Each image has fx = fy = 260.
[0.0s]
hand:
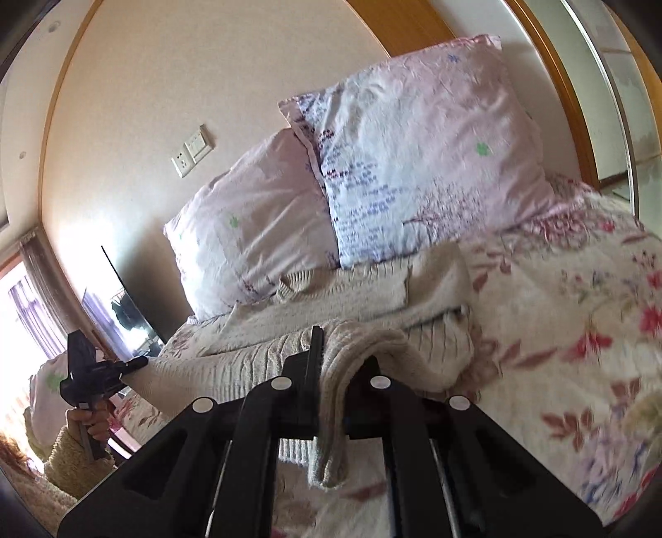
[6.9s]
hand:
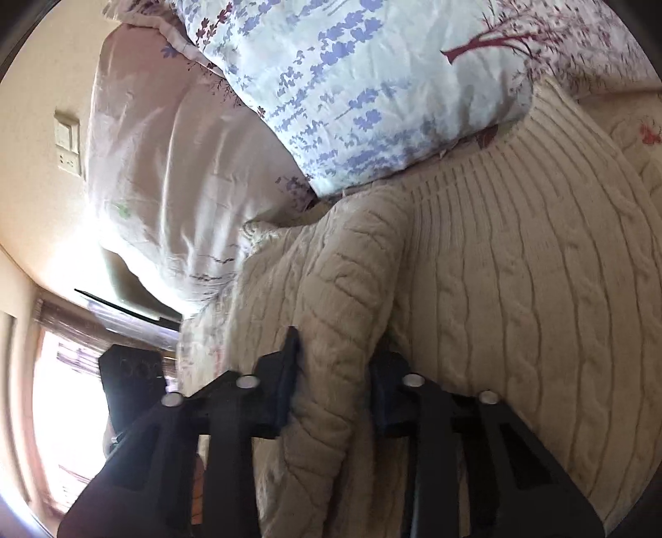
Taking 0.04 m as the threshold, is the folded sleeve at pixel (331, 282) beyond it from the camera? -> Yes
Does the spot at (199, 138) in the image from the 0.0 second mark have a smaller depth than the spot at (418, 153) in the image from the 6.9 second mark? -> No
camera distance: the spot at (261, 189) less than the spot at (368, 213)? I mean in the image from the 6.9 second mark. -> No
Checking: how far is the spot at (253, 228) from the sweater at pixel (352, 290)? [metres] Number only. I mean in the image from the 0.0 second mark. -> 0.254
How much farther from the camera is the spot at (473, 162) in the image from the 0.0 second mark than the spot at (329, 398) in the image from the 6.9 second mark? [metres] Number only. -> 0.231
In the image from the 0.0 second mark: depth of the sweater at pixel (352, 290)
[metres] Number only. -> 0.426
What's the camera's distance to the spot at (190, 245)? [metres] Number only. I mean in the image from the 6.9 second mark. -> 0.278
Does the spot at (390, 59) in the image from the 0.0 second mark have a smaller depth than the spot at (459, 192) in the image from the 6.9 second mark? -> No
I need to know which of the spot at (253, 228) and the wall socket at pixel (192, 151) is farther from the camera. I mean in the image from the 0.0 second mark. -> wall socket at pixel (192, 151)
